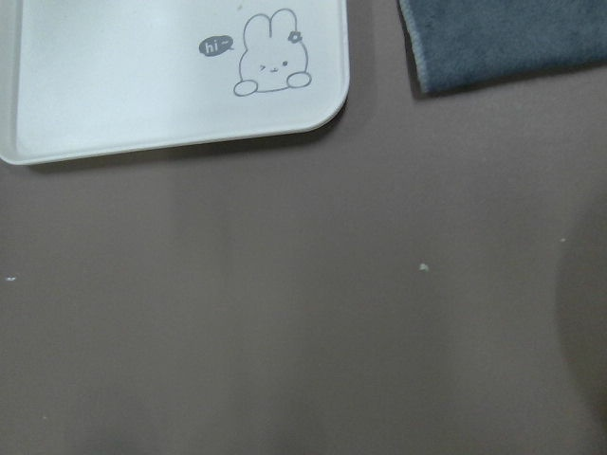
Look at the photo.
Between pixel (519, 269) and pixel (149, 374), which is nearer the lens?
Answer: Pixel (519, 269).
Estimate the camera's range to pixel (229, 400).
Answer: 0.312 meters.
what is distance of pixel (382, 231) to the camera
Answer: 0.298 meters.
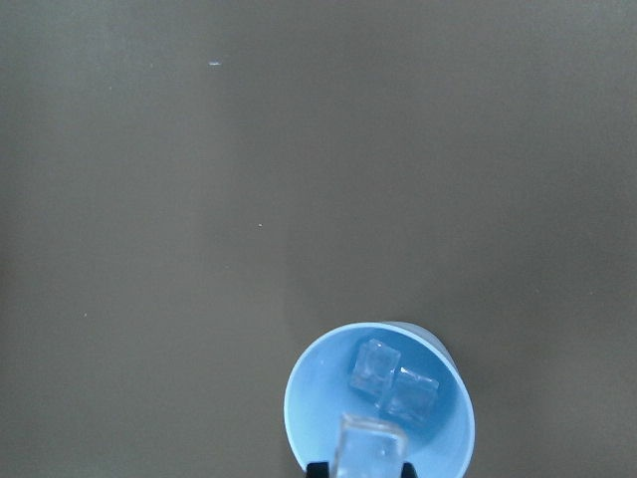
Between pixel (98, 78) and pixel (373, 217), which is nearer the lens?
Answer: Pixel (373, 217).
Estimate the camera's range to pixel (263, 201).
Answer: 0.298 meters.
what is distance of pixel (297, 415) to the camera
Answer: 0.202 meters.
